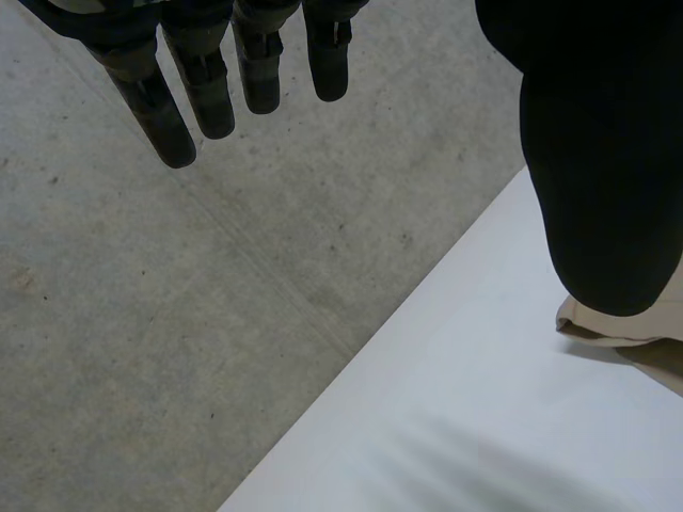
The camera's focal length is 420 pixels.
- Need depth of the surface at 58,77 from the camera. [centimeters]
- 58.4 cm
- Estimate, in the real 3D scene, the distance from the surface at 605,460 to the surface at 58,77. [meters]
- 0.751 m
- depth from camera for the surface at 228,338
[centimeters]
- 62.4 cm
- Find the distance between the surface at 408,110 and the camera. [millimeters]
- 768 mm
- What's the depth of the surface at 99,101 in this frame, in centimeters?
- 59.9 cm
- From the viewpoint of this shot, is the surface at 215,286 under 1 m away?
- yes
